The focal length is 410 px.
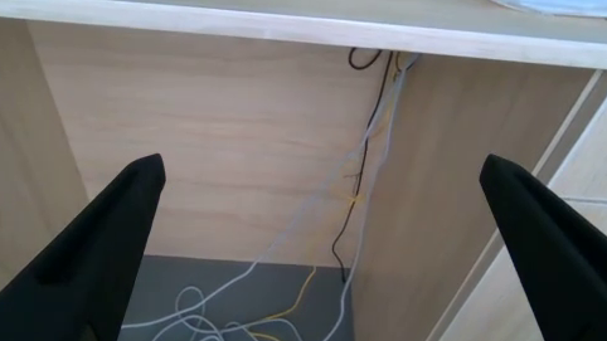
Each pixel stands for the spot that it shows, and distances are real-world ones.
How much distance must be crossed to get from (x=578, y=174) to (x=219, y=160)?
0.762 metres

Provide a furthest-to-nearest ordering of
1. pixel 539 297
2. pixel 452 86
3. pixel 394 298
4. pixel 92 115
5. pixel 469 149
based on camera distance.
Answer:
pixel 92 115 → pixel 394 298 → pixel 452 86 → pixel 469 149 → pixel 539 297

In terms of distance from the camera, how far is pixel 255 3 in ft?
0.960

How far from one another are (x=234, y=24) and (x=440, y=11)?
0.541 ft

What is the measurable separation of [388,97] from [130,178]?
2.610 feet

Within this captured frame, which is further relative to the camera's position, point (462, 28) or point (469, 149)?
point (469, 149)

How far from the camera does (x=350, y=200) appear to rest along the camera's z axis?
3.504 feet

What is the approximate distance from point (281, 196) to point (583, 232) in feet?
3.224

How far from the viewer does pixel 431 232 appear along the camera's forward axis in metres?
0.668

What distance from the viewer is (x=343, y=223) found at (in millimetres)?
1121

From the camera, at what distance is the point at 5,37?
72.5 cm

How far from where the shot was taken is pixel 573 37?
1.047 ft

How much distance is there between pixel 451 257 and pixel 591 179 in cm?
23.7

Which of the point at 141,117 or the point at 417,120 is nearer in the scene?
the point at 417,120

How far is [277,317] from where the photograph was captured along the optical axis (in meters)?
1.126

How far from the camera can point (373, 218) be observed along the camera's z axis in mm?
1002

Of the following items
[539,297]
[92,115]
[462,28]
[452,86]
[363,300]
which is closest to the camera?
[539,297]

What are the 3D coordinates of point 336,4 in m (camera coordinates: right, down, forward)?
(0.025, -0.124, 0.309)

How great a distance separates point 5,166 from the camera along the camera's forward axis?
2.425 feet

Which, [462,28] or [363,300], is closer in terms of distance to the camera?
[462,28]

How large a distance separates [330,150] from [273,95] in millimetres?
191

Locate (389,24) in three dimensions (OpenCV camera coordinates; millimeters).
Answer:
(63, -105, 300)

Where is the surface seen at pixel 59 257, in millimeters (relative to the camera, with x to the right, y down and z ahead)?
(-51, 18, 85)
